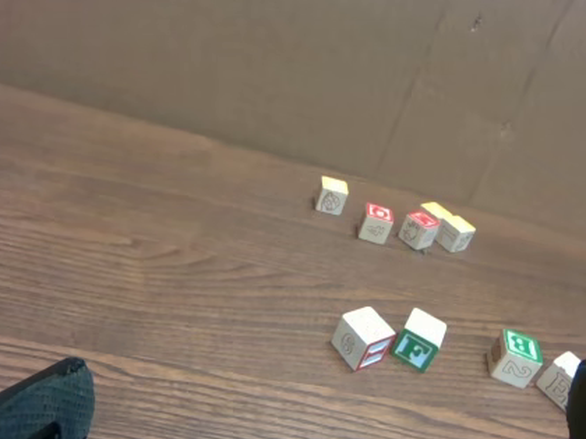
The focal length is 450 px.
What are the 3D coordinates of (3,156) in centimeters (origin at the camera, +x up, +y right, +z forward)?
(5.9, -27.0, 44.2)

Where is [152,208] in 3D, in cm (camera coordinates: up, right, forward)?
(1.0, -13.0, 43.3)

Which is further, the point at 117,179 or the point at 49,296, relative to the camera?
the point at 117,179

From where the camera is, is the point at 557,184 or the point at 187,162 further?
the point at 557,184

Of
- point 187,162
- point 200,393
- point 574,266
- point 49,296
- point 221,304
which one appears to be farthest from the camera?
point 574,266

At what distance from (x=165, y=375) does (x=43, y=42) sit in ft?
1.572

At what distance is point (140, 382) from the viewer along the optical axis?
0.902 feet

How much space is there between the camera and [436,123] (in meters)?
0.596

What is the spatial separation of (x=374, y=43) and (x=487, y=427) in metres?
0.437

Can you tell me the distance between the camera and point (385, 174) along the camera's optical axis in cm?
63.7

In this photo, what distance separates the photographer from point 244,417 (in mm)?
272

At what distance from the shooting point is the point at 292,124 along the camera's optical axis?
607 mm

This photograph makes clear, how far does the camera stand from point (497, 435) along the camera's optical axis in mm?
305

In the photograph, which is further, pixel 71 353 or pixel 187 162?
pixel 187 162

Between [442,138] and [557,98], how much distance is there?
15.6 centimetres

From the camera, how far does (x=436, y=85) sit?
1.877 ft

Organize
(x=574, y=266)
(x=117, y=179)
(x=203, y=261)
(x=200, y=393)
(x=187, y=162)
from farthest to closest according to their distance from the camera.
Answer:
(x=574, y=266) > (x=187, y=162) > (x=117, y=179) > (x=203, y=261) > (x=200, y=393)

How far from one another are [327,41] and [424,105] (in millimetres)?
151

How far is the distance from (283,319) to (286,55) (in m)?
0.352

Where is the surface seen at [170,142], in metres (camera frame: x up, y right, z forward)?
(0.093, -0.147, 0.562)

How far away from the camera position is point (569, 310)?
473mm

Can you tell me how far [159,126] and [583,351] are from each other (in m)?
0.544

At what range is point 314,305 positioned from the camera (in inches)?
14.72
